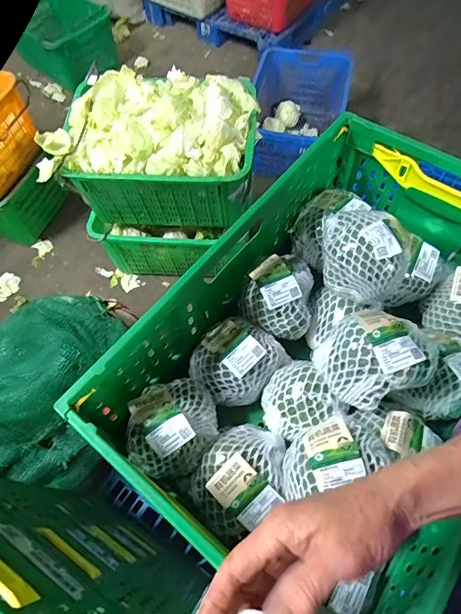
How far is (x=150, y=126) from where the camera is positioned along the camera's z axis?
4.034 feet

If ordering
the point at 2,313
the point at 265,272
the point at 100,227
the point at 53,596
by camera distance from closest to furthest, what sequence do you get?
the point at 53,596
the point at 265,272
the point at 100,227
the point at 2,313

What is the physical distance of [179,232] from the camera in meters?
1.625

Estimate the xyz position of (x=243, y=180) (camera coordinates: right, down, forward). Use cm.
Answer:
(3.9, -38.8, 123.6)

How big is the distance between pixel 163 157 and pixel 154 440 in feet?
3.160

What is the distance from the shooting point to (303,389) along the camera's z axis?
0.534 m

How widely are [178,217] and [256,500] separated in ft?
3.694

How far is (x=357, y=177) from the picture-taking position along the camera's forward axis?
28.26 inches

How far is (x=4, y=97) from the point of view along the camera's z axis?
1521 mm

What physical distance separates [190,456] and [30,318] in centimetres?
63.8

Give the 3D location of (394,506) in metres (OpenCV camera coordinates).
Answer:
(0.101, 0.124, 0.249)

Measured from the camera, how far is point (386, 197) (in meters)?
0.703

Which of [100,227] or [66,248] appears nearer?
[100,227]

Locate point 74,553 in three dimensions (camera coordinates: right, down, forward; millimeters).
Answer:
(-235, 371, 607)

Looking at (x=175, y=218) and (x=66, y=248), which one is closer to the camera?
(x=175, y=218)

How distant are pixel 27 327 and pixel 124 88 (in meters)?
0.828

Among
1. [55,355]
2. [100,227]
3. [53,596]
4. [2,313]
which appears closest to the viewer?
[53,596]

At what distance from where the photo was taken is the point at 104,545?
736 millimetres

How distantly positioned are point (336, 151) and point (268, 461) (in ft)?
1.645

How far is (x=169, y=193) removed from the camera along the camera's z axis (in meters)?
1.305

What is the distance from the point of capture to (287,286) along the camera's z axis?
59.0 centimetres

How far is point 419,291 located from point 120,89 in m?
1.131

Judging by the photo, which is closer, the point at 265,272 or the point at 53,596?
the point at 53,596
